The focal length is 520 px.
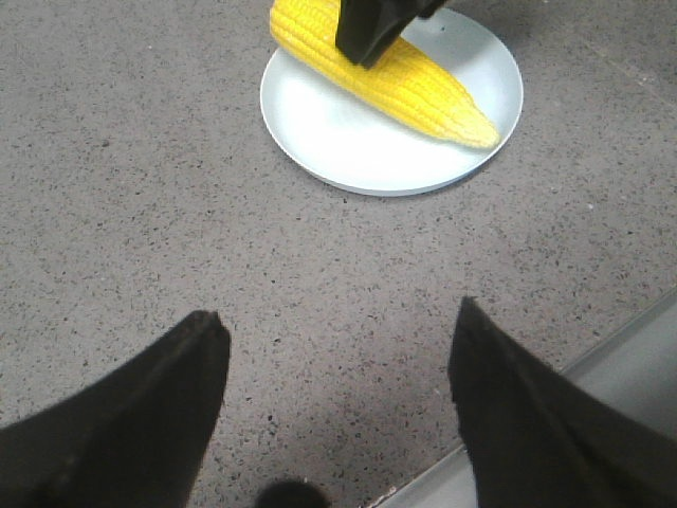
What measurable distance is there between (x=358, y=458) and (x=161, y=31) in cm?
37.4

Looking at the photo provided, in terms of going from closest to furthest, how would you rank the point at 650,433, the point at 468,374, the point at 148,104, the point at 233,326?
the point at 650,433
the point at 468,374
the point at 233,326
the point at 148,104

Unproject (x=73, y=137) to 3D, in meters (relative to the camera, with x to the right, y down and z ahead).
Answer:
(-0.196, -0.069, 0.386)

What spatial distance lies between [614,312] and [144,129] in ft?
1.100

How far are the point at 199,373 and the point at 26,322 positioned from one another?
10.42 inches

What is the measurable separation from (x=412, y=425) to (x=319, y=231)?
12.9cm

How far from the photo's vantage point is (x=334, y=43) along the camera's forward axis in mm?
331

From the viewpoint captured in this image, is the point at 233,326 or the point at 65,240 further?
the point at 65,240

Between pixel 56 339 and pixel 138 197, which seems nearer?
pixel 56 339

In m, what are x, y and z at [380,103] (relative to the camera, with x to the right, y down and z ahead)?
(0.028, -0.086, 0.351)

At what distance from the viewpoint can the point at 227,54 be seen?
0.424 m

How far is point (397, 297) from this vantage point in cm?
30.5

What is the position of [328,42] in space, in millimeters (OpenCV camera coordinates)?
(-7, -125, 348)

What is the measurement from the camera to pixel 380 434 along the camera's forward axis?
268 mm

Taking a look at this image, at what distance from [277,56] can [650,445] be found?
0.369 metres

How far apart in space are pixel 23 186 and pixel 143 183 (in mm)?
85

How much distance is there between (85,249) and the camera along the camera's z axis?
0.335 m

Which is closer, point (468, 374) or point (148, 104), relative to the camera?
point (468, 374)

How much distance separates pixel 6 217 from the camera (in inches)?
13.84

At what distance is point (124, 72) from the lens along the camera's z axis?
42.0 centimetres

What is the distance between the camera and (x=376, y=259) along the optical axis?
319 millimetres

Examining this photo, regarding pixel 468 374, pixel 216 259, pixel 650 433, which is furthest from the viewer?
pixel 216 259

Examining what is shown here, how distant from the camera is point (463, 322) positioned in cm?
11.3
